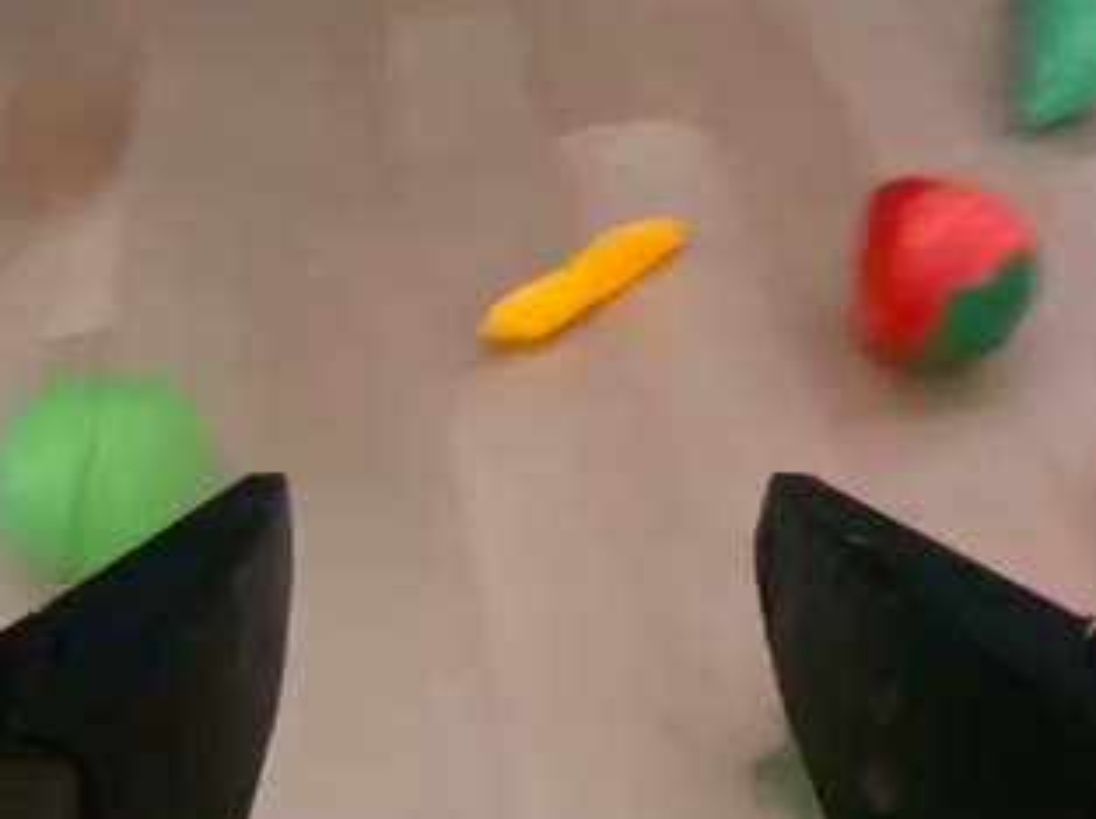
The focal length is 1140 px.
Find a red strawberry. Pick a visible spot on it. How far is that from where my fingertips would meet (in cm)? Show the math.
Where the fingertips would meet: at (536, 528), depth ≈ 11.0 cm
Red strawberry: at (947, 264), depth ≈ 26.4 cm
Forward = object depth − fingertip depth = 26.4 − 11.0 = 15.4 cm
Right of the fingertips ≈ 11.1 cm
Down from the fingertips ≈ -3.4 cm
Straight-line distance = √(forward² + right² + down²) = √(15.4² + 11.1² + (-3.4)²) = 19.3 cm
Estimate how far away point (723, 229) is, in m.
0.33
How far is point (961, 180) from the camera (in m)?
0.34
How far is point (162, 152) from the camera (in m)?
0.38
